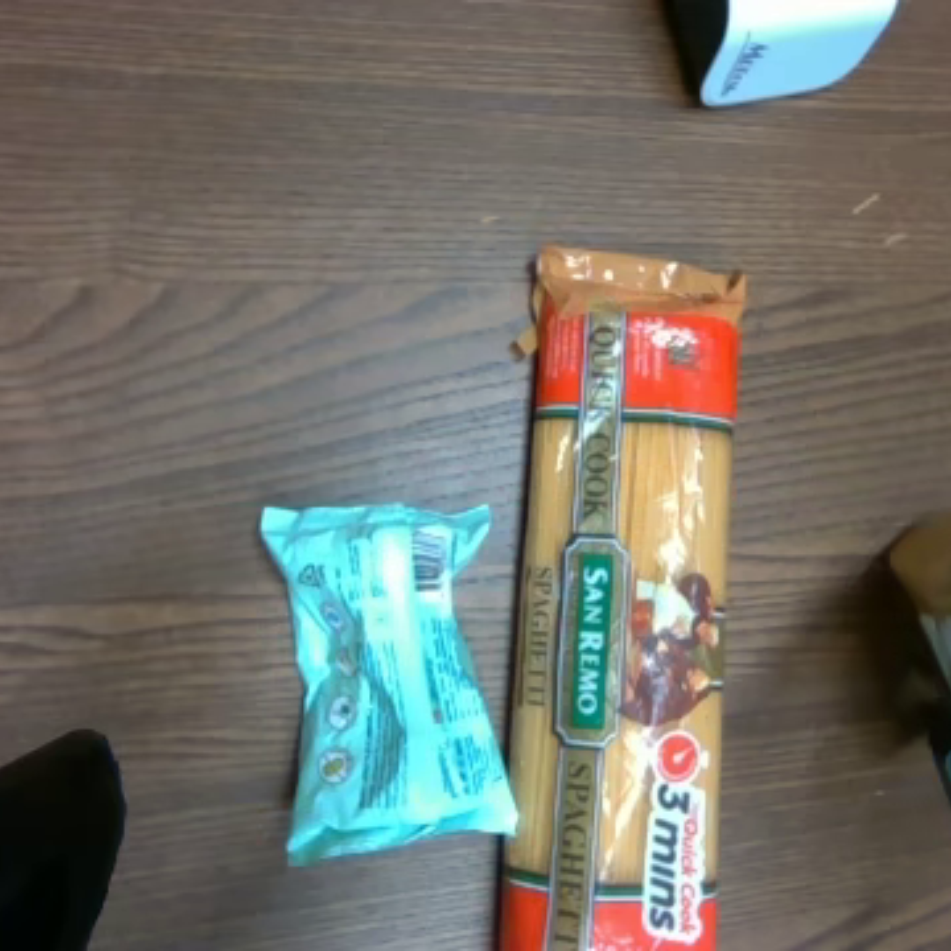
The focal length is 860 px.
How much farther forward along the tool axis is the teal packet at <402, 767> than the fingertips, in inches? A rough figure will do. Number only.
6
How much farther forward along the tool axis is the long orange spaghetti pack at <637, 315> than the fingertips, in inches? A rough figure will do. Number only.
11
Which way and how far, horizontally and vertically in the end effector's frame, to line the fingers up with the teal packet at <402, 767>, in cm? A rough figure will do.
left 5 and down 15
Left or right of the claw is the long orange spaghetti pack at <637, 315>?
right
